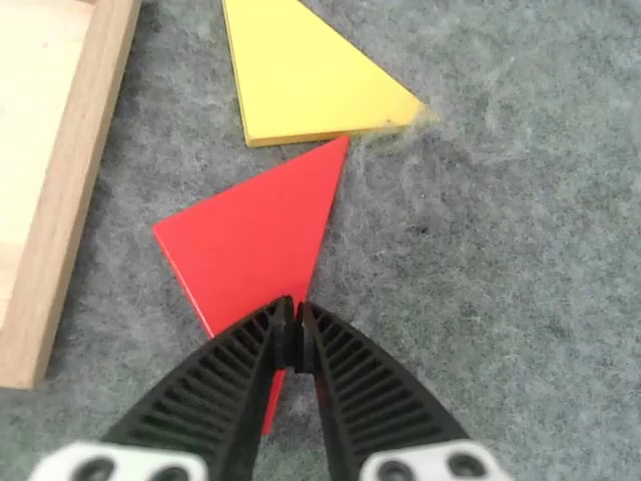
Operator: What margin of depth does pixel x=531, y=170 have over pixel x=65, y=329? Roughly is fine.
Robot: 2 inches.
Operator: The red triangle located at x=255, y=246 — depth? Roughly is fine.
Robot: 5 inches.
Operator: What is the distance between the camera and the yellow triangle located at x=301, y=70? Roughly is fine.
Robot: 6 inches.
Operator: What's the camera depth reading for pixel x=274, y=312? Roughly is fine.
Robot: 5 inches.
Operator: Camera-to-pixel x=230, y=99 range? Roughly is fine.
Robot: 6 inches.
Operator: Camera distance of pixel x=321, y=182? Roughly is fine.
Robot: 6 inches.
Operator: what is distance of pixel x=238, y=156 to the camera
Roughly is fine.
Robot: 6 inches.
